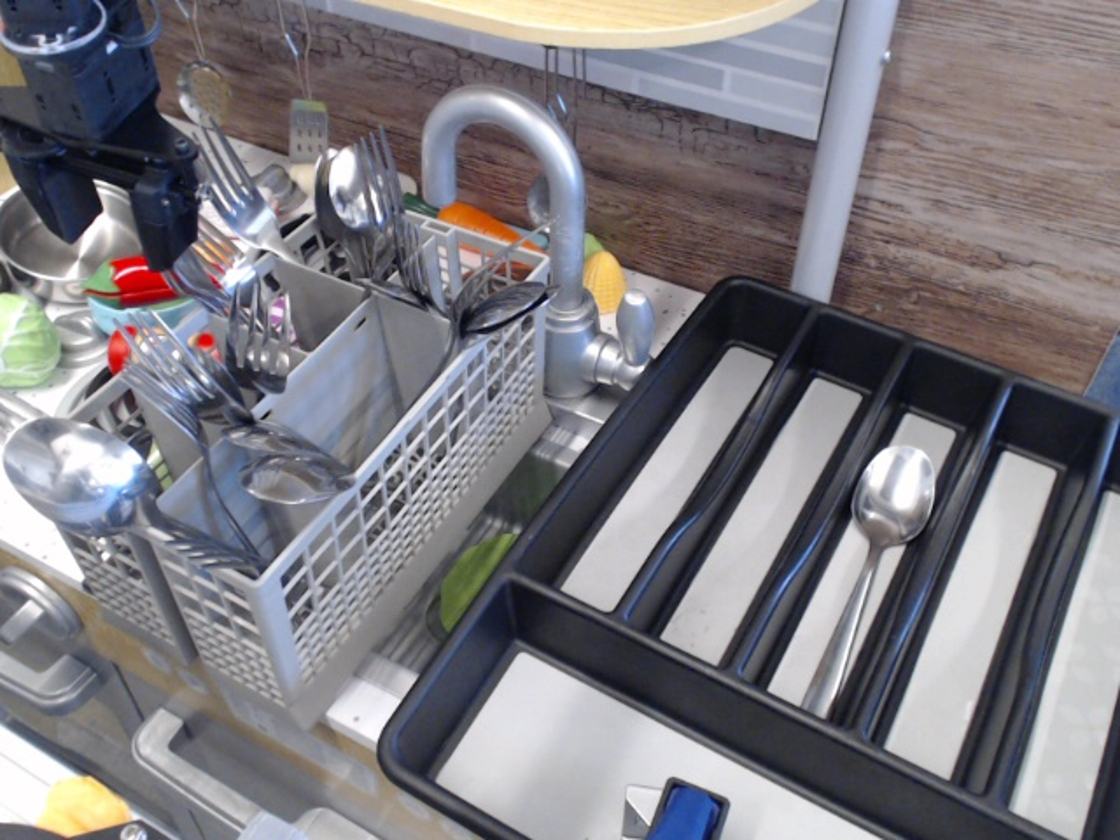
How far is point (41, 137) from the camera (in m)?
0.459
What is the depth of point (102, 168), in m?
0.453
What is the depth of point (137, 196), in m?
0.443
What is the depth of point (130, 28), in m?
0.429
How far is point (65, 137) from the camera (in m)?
0.434
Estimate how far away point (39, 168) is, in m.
0.458
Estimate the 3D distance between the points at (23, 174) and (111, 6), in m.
0.088
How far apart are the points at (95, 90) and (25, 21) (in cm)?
3.5
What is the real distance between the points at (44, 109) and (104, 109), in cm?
2.4
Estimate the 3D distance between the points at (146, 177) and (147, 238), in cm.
3.0
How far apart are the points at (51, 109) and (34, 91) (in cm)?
0.9
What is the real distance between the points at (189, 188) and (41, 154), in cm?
7.1
